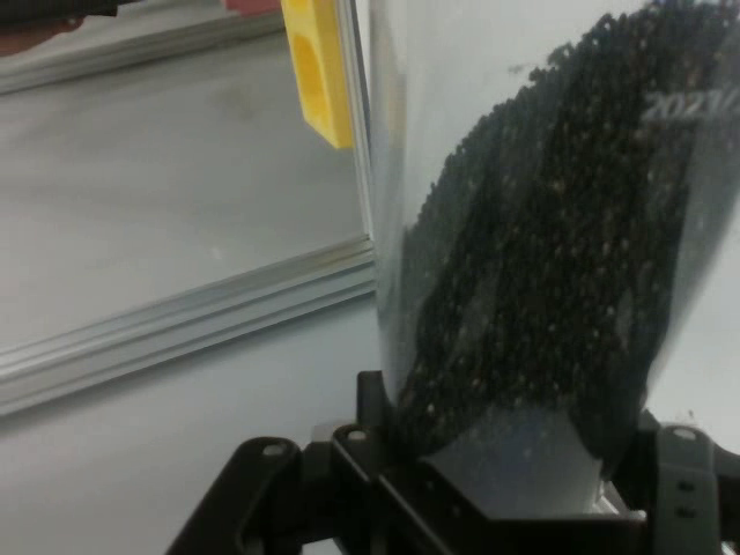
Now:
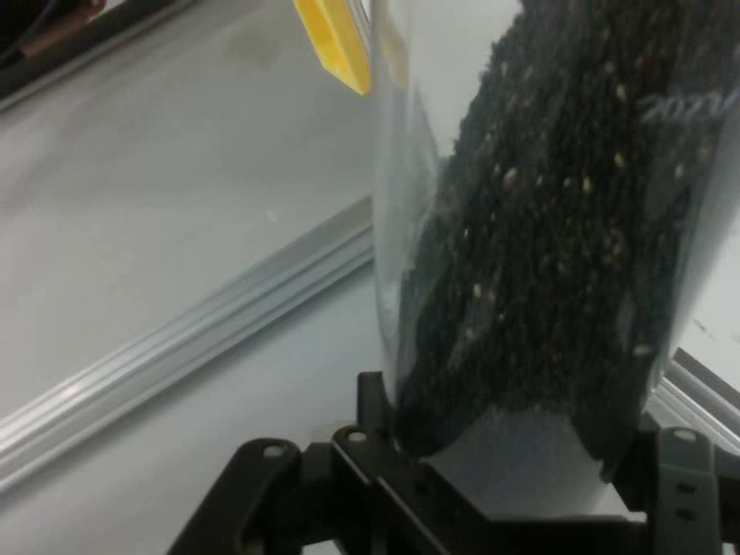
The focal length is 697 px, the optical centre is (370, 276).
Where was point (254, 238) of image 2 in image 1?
[193, 272]
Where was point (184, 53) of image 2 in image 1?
[168, 92]
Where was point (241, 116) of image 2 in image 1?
[209, 157]
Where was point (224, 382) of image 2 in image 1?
[121, 408]
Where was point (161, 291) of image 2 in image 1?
[78, 304]
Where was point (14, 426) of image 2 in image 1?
out of view
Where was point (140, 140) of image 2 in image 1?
[100, 158]
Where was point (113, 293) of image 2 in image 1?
[26, 295]
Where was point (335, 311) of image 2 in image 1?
[260, 358]
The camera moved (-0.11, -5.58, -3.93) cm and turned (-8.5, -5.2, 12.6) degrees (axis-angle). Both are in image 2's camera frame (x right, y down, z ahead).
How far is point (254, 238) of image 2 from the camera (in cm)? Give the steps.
In image 1: (193, 272)
Lens distortion: small
Without the rotation = (193, 272) rotated by (8.5, 5.2, -12.6) degrees = (250, 201)
Disparity in y = 201 - 238 = -37 px
Pixels from centre = 201 - 276 = -75 px
Depth = (focal length * move down - pixels from centre * move ahead) / disparity = (697 * (-5.58) - (-75) * (-3.93)) / (-37) = (-3889.26 - 294.75) / (-37) = -4184.01 / (-37) = 113.1 cm
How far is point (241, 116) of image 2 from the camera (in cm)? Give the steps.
In image 1: (209, 157)
Lens distortion: small
Without the rotation = (209, 157) rotated by (8.5, 5.2, -12.6) degrees = (236, 83)
Disparity in y = 83 - 116 = -33 px
Pixels from centre = 83 - 276 = -193 px
Depth = (focal length * move down - pixels from centre * move ahead) / disparity = (697 * (-5.58) - (-193) * (-3.93)) / (-33) = (-3889.26 - 758.49) / (-33) = -4647.75 / (-33) = 140.8 cm
